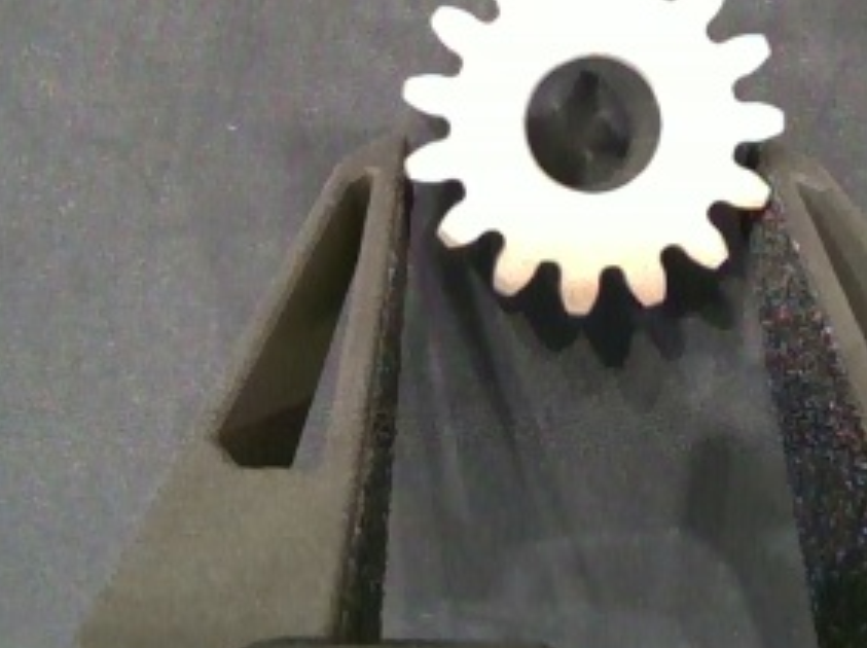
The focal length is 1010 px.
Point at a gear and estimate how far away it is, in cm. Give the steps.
Position in the image: (609, 20)
Opposite edges: (453, 128), (783, 114)
Apparent size = √((783 - 453)² + (128 - 114)²) = 330 px
True size ≈ 3.7 cm
Depth = focal length · true size / apparent size = 1010 · 3.7 / 330 = 11.3 cm
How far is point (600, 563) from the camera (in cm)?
14.1
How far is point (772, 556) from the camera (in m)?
0.142
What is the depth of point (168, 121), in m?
0.135
